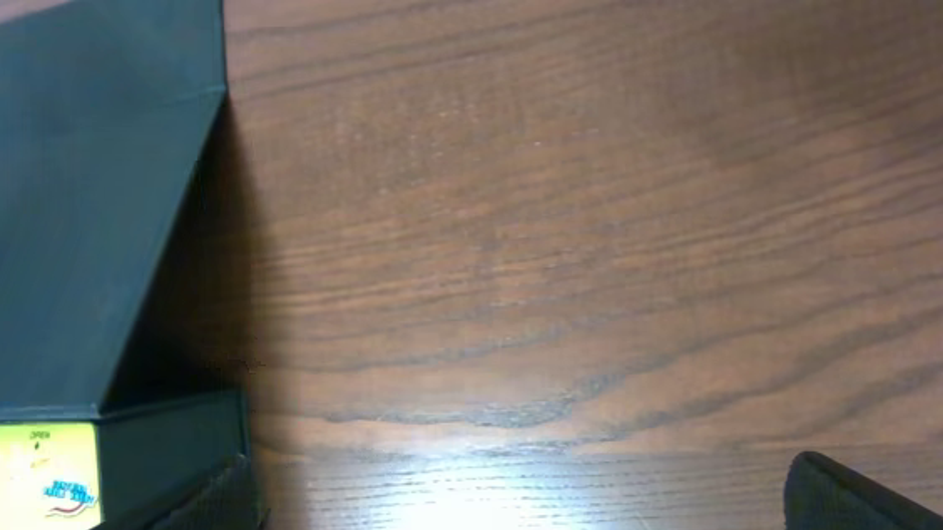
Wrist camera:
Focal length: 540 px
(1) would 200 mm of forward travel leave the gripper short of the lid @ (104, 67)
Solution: yes
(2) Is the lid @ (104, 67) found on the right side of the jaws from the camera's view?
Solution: no
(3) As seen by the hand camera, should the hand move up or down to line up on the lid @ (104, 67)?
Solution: up
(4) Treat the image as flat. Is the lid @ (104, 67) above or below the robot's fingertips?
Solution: above
